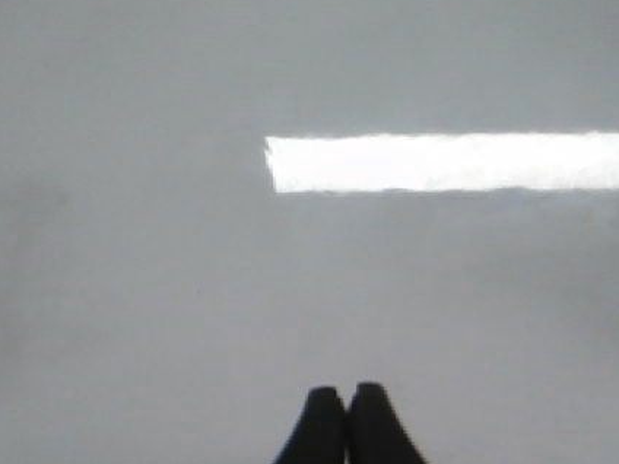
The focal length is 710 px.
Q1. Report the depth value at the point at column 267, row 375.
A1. Around 29.4 cm.

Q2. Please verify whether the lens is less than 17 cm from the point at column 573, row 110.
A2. Nope.

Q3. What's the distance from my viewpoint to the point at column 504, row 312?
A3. Somewhere near 29.1 cm.

